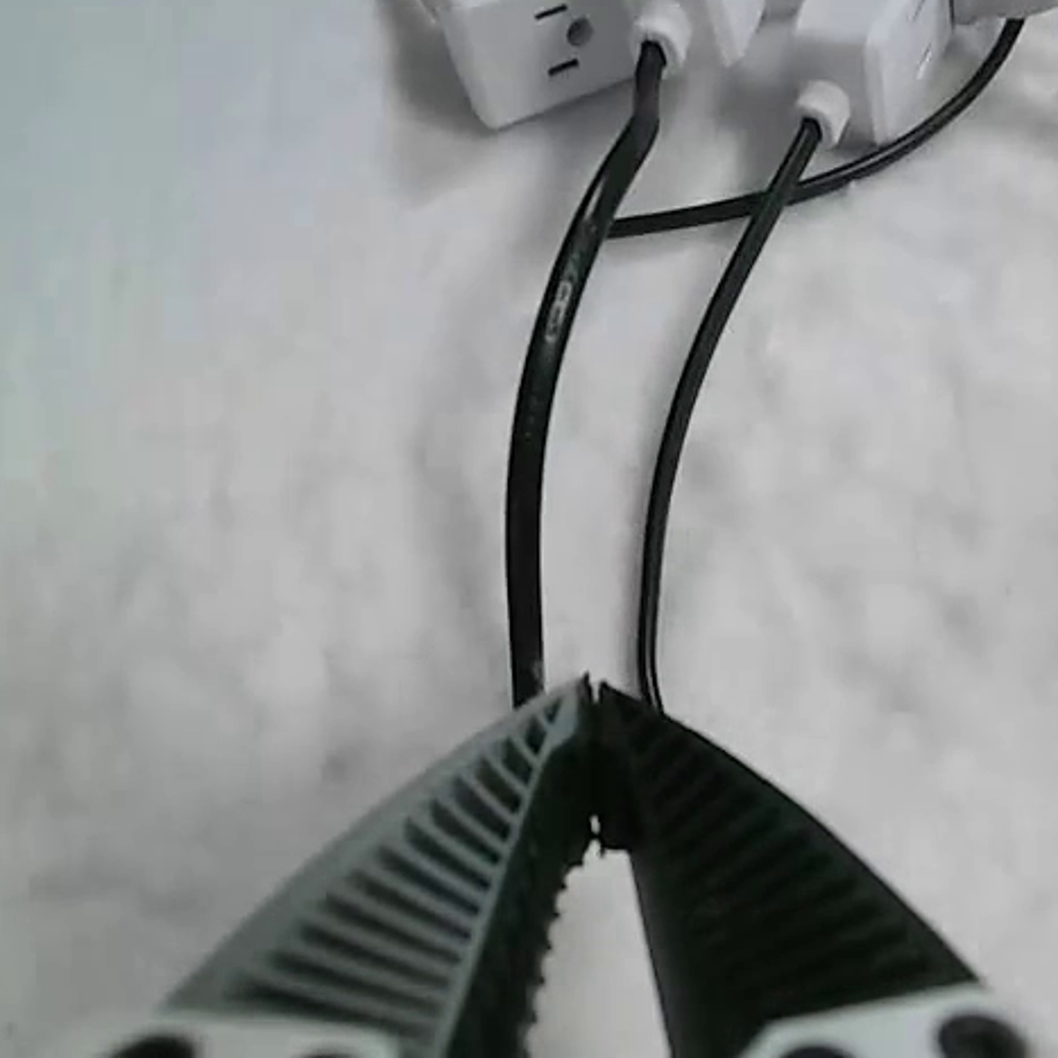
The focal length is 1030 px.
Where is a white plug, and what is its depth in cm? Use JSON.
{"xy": [871, 32], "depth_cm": 16.3}
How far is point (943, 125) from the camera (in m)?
0.173
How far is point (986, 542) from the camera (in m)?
0.151
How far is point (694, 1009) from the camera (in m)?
0.087
